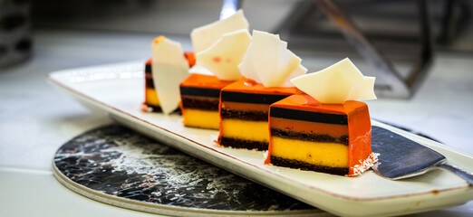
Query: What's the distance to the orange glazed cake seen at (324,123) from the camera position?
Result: 46.7 cm.
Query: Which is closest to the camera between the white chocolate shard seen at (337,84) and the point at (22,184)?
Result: The white chocolate shard seen at (337,84).
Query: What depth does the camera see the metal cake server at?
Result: 47.9 cm.
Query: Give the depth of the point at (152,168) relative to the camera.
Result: 53.5 cm.
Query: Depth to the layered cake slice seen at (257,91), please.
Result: 51.3 cm.
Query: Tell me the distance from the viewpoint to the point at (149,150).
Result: 57.2 cm.
